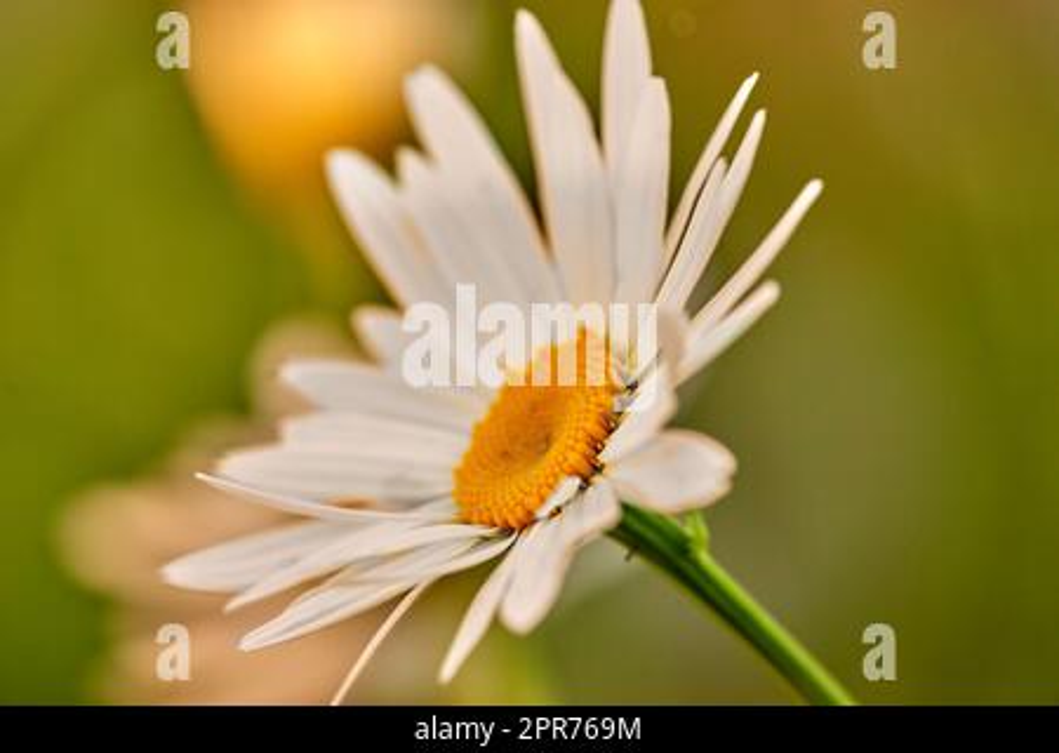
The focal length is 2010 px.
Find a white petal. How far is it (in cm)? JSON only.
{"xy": [565, 170], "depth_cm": 13.2}
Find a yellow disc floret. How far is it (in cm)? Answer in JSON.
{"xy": [537, 434], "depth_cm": 12.7}
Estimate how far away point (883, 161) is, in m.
0.159
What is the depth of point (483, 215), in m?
0.137
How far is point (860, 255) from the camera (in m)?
0.162
